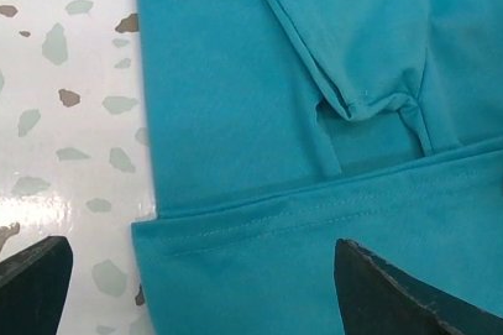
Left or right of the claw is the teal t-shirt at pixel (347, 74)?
right
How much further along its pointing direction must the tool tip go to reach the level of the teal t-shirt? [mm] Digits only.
120
